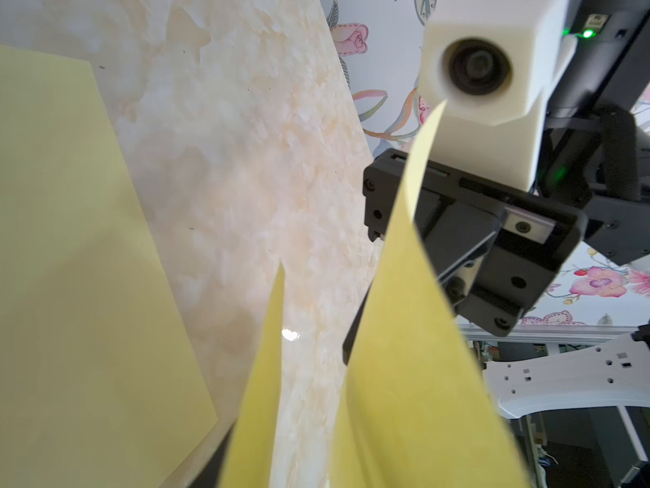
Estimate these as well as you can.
Pixel (301,185) has a depth from the camera of 287 millimetres.
The distance separating pixel (301,185) and pixel (202,271) is roughly 145 millimetres.
From the viewpoint of this photo, pixel (321,333) is 289 millimetres away.
Pixel (406,73) sits 484 millimetres from the camera.
The segment joining pixel (406,73) and pixel (251,415) has a length of 551 millimetres.
Taking depth into account, pixel (28,416) and pixel (321,333) are 216 millimetres apart.
Pixel (202,271) and pixel (118,144) differ in depth, and the closer of them is pixel (118,144).
